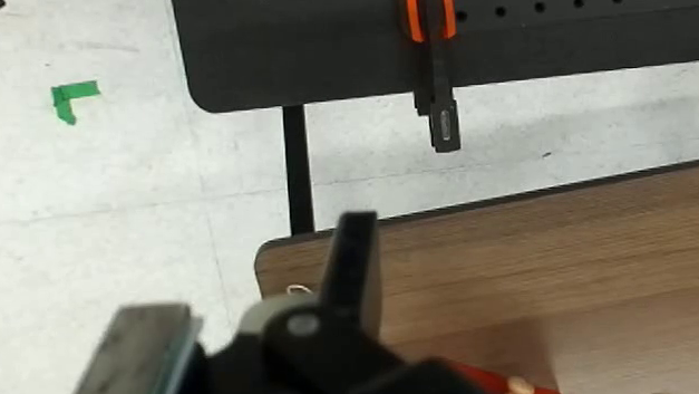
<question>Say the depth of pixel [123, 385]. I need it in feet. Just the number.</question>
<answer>0.3</answer>
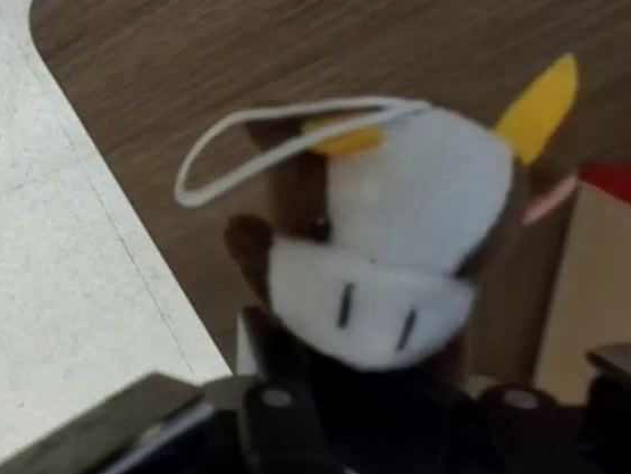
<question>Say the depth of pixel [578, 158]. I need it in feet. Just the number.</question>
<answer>0.9</answer>
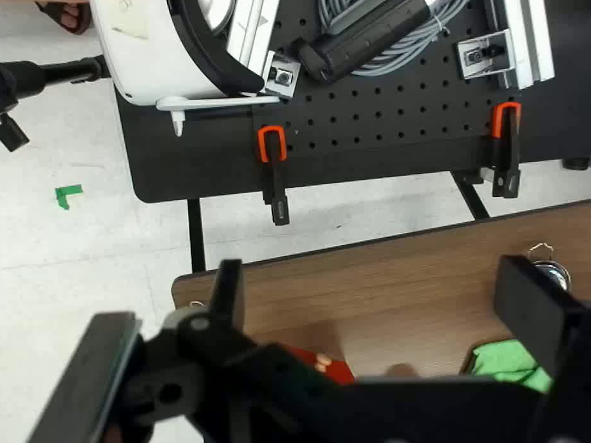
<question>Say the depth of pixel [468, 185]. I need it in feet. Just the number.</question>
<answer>3.6</answer>
